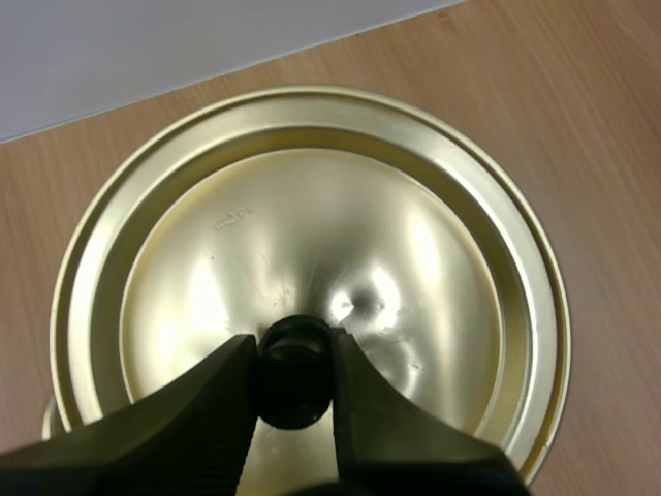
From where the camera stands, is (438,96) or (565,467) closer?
(565,467)

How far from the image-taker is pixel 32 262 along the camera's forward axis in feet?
0.873

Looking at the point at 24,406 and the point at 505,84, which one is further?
the point at 505,84

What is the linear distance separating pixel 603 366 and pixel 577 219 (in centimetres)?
10.2

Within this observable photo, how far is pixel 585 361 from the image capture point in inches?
10.43

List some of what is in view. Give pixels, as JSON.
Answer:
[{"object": "lid", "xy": [309, 258]}]

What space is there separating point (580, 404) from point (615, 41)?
28.1cm

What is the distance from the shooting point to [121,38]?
0.275 m

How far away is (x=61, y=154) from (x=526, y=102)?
34.3 cm

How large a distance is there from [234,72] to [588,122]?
10.57 inches

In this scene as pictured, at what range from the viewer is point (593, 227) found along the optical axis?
0.936 feet

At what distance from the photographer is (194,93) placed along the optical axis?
0.959 ft

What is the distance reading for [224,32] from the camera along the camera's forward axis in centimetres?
27.4

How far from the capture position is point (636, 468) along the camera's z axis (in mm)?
251

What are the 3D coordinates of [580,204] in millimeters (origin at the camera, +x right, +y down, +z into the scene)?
(176, -31, 289)

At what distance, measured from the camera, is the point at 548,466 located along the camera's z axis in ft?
0.819

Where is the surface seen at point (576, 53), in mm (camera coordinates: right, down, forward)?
(190, -154, 315)

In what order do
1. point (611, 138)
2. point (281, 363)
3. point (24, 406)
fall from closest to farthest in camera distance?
point (281, 363), point (24, 406), point (611, 138)
